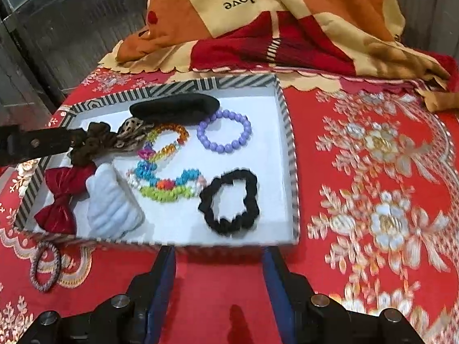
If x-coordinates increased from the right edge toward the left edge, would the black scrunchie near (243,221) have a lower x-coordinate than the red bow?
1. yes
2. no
1
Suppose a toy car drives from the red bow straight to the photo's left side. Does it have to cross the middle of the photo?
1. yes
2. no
2
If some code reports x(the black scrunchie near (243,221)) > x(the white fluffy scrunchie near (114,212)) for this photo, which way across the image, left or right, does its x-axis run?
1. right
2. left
1
